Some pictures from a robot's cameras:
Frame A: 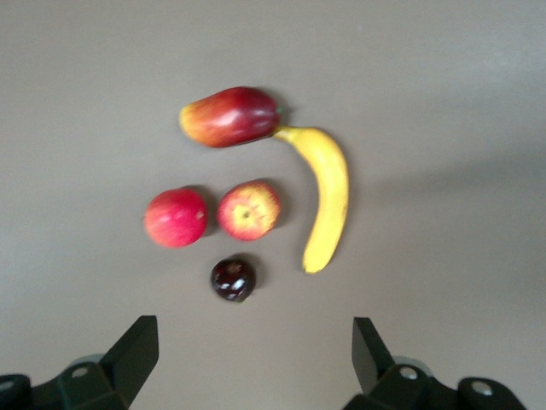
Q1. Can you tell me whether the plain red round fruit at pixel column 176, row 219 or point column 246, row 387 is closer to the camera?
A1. plain red round fruit at pixel column 176, row 219

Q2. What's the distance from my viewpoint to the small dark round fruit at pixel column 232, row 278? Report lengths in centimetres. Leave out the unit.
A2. 42.8

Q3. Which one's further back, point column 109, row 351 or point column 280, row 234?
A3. point column 280, row 234

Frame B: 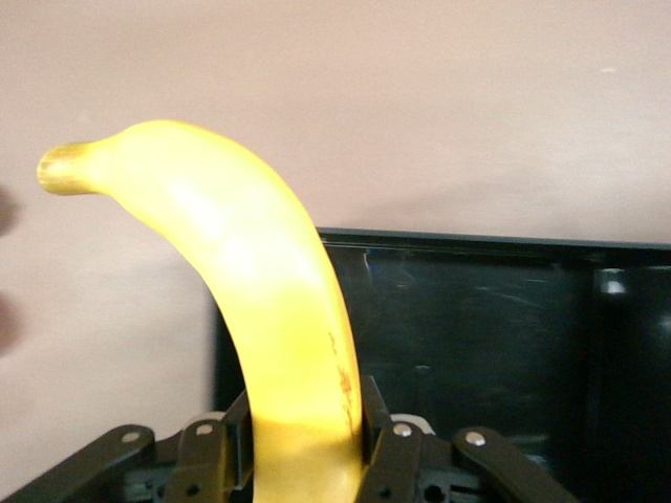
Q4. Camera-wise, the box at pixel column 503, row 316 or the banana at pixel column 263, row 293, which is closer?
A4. banana

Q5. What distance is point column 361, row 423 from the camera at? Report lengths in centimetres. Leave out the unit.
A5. 12.3

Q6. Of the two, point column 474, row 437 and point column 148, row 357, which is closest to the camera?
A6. point column 474, row 437

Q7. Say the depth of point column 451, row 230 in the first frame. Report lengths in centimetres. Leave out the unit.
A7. 40.8

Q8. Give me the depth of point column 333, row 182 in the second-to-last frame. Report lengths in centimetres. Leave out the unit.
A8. 38.7

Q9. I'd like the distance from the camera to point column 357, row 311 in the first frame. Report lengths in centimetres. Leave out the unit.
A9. 46.0

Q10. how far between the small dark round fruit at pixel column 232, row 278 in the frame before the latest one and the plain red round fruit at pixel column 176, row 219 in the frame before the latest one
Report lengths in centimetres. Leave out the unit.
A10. 10.5

